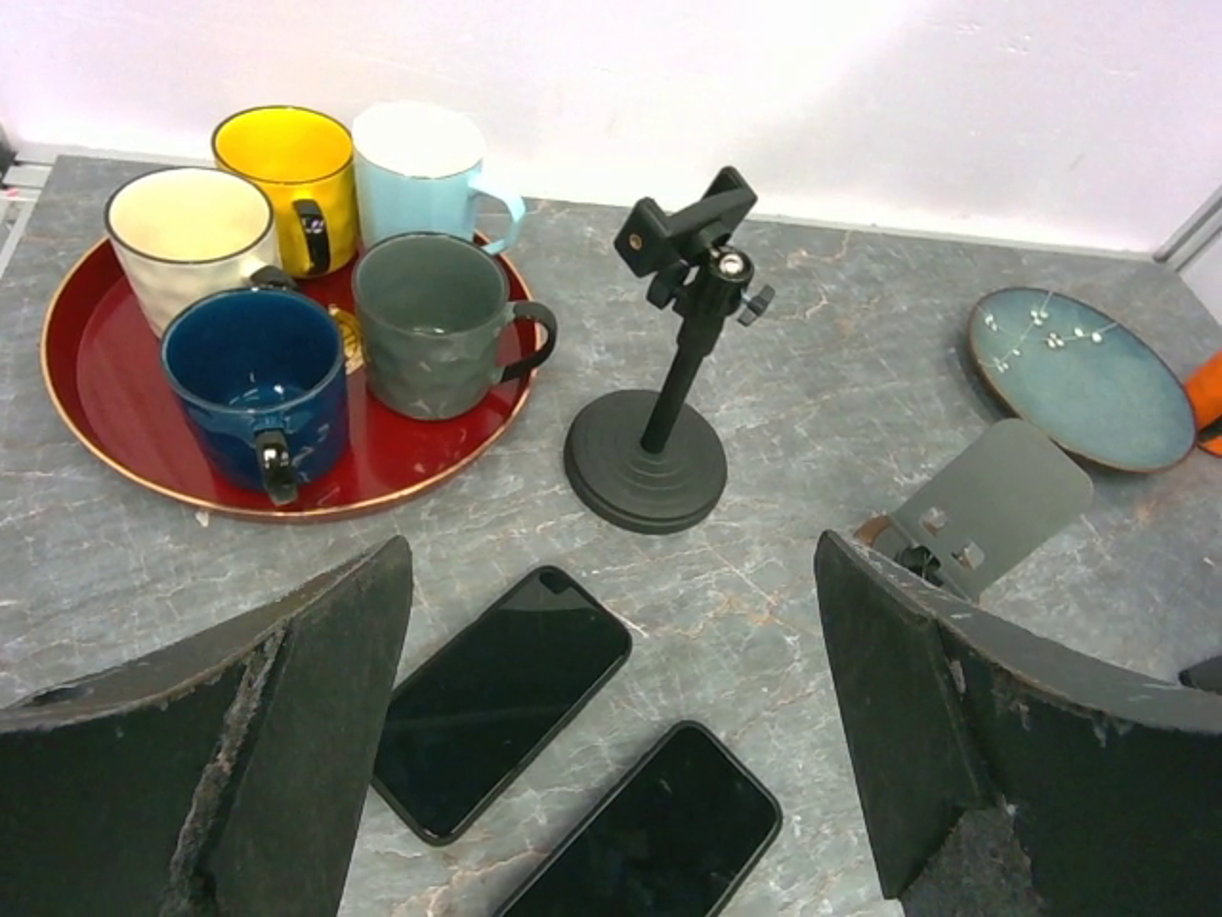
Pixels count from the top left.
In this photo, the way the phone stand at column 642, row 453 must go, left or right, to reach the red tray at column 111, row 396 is left.
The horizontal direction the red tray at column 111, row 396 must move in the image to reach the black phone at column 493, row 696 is right.
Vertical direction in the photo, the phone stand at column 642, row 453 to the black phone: down.
